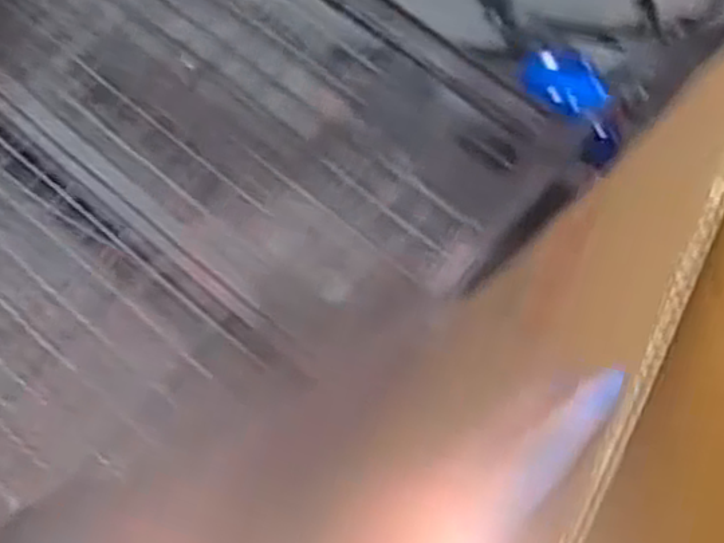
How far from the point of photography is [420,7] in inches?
43.51

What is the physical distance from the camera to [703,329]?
20.24 inches

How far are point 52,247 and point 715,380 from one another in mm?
544

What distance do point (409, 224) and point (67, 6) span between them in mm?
459

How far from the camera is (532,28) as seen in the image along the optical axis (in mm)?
992

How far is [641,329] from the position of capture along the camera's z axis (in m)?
0.523

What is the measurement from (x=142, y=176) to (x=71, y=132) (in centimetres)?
8.3

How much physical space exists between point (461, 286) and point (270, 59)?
1.085 feet

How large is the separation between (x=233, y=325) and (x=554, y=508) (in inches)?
19.48

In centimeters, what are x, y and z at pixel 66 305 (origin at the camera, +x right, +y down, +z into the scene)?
(-26.1, 2.9, 80.2)

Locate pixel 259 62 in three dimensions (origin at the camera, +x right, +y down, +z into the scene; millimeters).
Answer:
(-106, -212, 953)

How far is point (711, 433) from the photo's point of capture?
0.513 m

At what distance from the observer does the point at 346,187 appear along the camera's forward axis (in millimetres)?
837

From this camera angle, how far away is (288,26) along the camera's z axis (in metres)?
0.924

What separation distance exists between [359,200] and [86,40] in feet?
1.165

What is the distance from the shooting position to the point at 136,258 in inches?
31.31

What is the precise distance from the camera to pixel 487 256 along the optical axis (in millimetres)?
800

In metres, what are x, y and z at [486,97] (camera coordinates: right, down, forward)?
(0.109, -0.159, 0.887)
